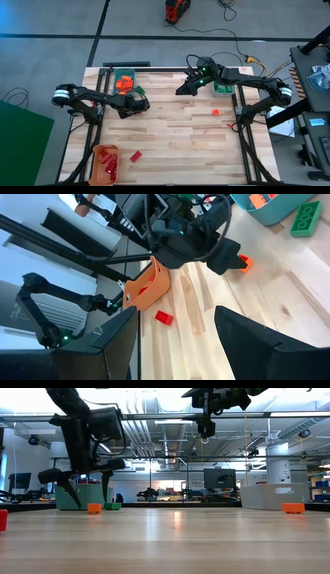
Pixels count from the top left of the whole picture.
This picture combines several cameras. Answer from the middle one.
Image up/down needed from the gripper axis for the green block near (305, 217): Up.
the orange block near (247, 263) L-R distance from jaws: 182 millimetres to the right.
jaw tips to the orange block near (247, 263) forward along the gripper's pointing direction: 283 millimetres.
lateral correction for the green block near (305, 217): Right.
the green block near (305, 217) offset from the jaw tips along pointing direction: 255 millimetres.
